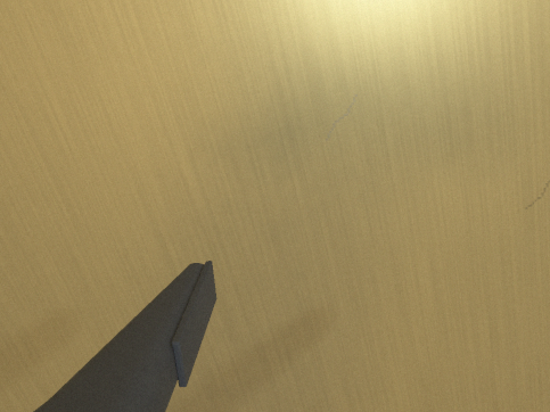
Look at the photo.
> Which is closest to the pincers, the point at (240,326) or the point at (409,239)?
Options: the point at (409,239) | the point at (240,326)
the point at (409,239)
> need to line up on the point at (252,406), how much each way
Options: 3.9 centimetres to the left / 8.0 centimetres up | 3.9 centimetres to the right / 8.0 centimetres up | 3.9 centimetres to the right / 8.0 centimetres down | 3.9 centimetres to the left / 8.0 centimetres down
3.9 centimetres to the left / 8.0 centimetres down
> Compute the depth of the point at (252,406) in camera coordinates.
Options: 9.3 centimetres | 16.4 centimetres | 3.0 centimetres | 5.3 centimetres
16.4 centimetres
